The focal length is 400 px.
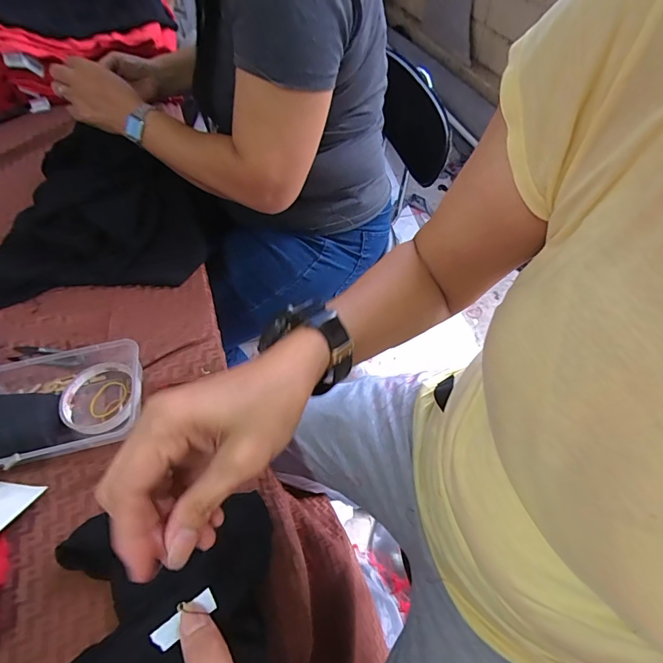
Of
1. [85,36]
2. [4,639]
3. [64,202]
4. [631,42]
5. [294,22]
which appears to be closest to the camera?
[631,42]

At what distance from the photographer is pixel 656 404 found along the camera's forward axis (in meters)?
0.20

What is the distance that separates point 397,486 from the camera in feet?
1.61

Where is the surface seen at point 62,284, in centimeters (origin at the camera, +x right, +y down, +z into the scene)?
(-37.6, -6.3, 57.4)

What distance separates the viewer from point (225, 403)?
0.716 ft

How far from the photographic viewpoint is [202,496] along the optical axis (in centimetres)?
21.6

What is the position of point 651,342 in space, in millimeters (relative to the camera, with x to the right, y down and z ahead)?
(157, 6, 195)

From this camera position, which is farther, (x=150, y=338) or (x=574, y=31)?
(x=150, y=338)

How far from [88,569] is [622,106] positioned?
510 mm

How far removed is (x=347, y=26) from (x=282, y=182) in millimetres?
182

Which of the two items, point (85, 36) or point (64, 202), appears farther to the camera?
point (85, 36)

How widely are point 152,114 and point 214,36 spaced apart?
0.13 metres

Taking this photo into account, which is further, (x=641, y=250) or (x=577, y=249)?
(x=577, y=249)

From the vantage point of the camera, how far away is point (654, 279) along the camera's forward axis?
0.19 metres

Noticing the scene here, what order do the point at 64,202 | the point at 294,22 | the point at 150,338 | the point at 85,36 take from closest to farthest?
the point at 294,22 → the point at 150,338 → the point at 64,202 → the point at 85,36

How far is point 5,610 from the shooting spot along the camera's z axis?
35.7 cm

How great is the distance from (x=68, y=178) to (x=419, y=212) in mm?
1184

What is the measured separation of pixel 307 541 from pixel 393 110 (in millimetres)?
824

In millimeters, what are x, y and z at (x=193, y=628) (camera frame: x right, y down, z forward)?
(-78, 168, 223)

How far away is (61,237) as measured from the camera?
0.59 metres

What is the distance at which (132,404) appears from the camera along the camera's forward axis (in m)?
0.45

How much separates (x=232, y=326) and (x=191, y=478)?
50.2 centimetres

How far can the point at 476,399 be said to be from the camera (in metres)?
0.37
